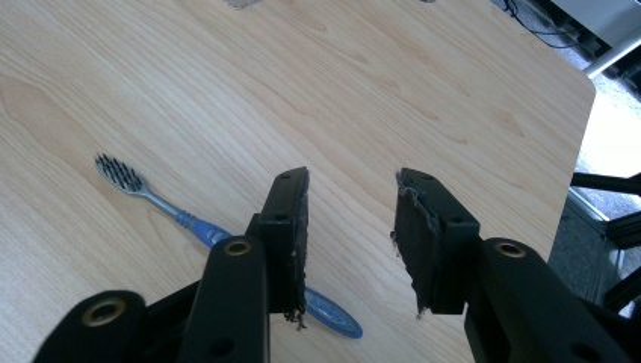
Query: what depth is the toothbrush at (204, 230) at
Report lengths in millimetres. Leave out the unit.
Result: 185
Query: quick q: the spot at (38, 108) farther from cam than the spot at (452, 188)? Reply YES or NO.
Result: NO.
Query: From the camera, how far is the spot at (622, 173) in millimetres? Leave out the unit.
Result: 1455
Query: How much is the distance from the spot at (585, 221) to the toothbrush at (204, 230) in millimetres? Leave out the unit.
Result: 1510
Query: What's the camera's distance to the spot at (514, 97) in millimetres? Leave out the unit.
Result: 352
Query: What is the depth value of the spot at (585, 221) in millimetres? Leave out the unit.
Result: 1236
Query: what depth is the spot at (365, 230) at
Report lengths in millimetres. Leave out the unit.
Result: 228
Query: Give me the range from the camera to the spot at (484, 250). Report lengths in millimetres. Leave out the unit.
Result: 70
